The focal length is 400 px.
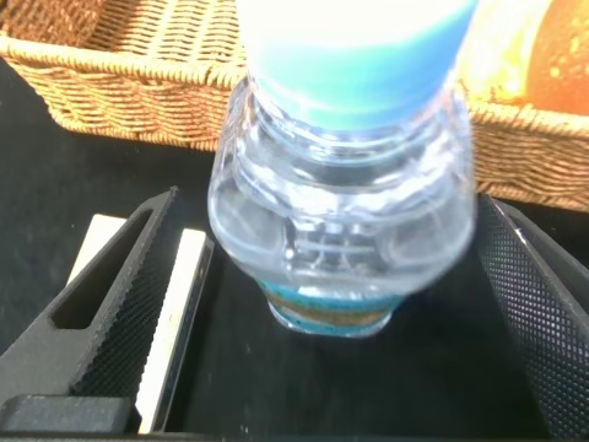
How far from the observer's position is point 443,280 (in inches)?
7.82

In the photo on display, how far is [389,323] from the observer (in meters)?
0.193

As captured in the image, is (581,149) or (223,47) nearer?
(581,149)

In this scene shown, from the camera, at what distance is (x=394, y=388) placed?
0.594 ft

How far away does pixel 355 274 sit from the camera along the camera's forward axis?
81 millimetres

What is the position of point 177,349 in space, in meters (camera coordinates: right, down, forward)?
(-0.056, 0.062, 0.191)

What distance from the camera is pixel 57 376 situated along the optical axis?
0.227ft

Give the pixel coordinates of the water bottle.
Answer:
(338,233)

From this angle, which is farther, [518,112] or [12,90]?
[12,90]

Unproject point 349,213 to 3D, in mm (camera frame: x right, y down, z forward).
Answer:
(10, -1, 74)

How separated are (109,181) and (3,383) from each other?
18.5cm

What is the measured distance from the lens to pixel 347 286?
0.084 meters

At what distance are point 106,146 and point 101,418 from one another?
21.6 centimetres

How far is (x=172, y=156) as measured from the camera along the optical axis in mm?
239

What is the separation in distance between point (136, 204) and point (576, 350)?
0.213 metres

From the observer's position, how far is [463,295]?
195 mm

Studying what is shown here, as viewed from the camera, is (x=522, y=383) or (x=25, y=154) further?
(x=25, y=154)

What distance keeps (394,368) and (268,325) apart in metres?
0.063
